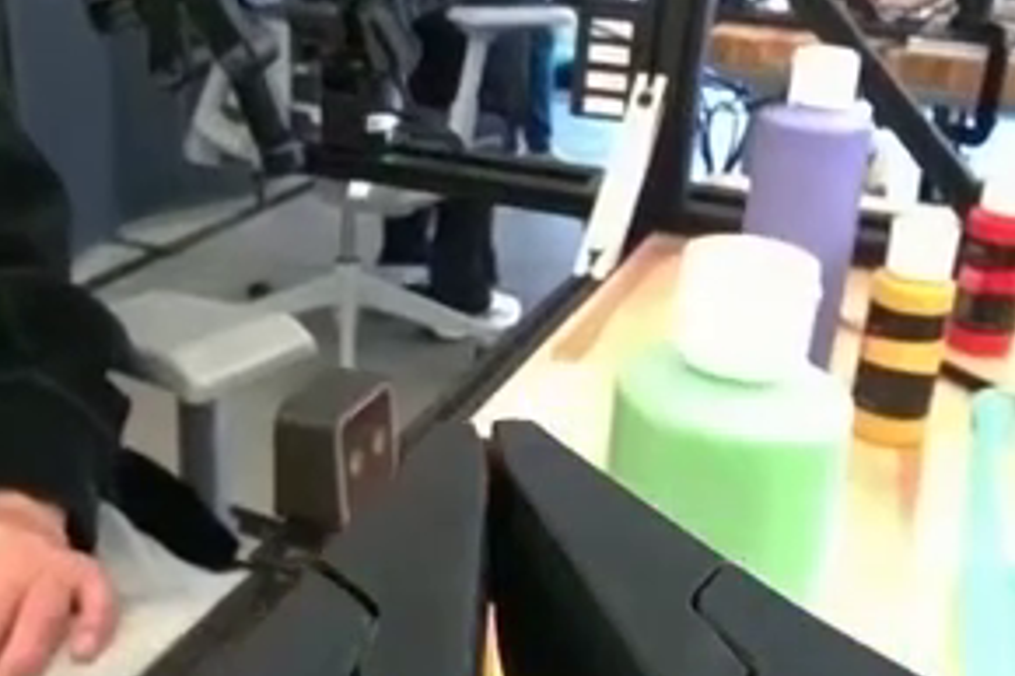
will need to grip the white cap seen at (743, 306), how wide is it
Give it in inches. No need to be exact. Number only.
1
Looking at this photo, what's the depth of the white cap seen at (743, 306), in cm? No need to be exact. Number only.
23
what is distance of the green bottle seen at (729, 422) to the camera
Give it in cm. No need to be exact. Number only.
23
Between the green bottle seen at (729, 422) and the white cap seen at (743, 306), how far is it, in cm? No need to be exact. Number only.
2
